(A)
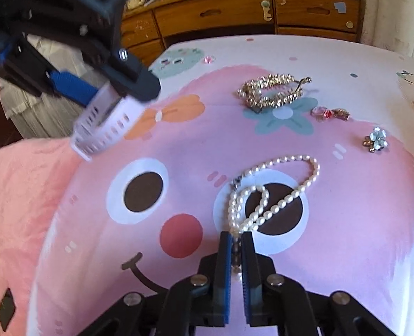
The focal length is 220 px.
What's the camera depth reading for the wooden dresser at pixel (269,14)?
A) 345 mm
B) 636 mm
B) 636 mm
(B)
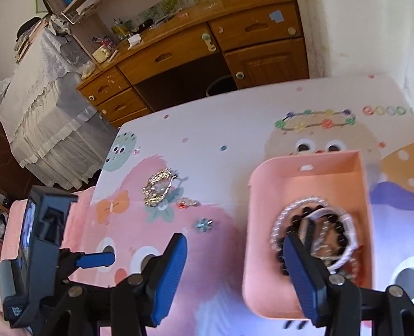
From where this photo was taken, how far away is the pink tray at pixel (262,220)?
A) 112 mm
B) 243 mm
B) 243 mm
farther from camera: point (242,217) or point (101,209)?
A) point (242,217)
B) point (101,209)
B) point (101,209)
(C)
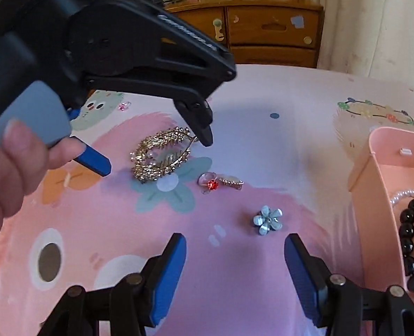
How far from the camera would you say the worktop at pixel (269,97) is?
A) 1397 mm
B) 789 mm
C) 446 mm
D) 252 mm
D) 252 mm
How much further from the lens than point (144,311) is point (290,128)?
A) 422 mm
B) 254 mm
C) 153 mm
C) 153 mm
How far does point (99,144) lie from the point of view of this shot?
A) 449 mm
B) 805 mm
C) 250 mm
C) 250 mm
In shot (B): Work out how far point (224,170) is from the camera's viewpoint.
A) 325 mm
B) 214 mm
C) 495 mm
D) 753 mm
A) 325 mm
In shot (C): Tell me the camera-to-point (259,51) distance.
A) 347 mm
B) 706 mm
B) 706 mm
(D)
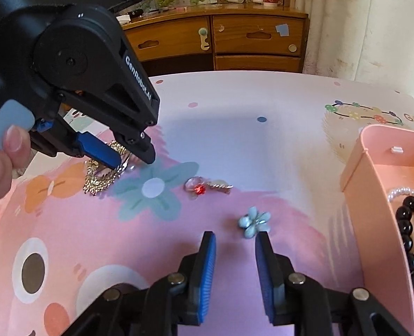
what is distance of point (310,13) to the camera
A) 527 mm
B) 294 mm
A) 527 mm
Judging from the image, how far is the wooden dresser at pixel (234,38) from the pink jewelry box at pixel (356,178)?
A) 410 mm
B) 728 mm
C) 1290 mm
B) 728 mm
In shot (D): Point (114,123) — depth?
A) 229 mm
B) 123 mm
B) 123 mm
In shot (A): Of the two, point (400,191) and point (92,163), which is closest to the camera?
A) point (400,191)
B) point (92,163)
A) point (400,191)
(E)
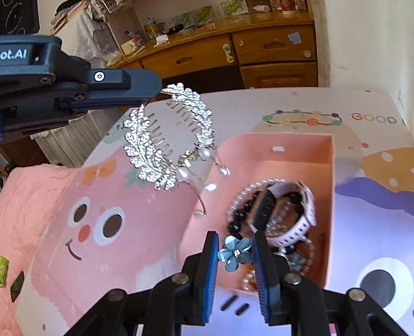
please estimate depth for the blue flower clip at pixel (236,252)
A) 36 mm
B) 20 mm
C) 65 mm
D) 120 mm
D) 120 mm
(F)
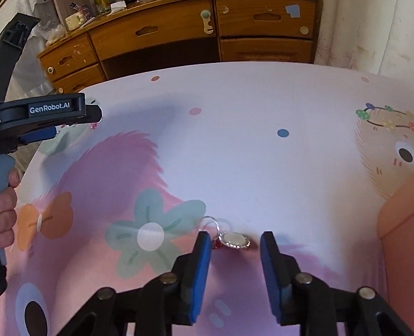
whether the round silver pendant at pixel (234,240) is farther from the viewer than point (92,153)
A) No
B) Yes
A) No
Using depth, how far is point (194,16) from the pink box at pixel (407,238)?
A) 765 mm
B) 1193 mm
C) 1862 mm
A) 765 mm
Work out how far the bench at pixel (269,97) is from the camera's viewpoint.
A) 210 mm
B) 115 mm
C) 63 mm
A) 210 mm
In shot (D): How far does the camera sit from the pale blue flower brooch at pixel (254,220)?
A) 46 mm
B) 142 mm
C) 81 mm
B) 142 mm
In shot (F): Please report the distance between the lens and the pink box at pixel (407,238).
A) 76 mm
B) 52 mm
A) 76 mm
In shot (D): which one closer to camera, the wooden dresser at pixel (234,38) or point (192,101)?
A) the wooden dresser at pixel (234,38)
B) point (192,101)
B) point (192,101)
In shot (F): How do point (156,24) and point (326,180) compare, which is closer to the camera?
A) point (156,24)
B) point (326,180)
B) point (326,180)
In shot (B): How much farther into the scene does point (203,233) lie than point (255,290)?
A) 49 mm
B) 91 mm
B) 91 mm
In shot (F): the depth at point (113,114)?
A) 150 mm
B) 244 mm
B) 244 mm
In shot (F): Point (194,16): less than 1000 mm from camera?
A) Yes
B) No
A) Yes
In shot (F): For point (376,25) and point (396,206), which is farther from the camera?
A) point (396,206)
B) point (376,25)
B) point (376,25)
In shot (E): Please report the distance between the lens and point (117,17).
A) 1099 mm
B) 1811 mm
A) 1099 mm
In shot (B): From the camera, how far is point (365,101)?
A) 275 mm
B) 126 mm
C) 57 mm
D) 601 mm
A) 275 mm
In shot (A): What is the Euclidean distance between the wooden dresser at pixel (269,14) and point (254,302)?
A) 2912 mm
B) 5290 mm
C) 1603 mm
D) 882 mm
D) 882 mm
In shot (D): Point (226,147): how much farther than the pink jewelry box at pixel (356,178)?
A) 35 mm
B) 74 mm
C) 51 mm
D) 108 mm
B) 74 mm
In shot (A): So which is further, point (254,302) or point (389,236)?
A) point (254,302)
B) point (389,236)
B) point (389,236)
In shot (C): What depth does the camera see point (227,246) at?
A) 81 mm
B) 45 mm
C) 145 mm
C) 145 mm
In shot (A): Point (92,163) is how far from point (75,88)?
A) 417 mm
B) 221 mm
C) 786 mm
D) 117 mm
D) 117 mm
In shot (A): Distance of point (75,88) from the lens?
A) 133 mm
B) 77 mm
A) 133 mm
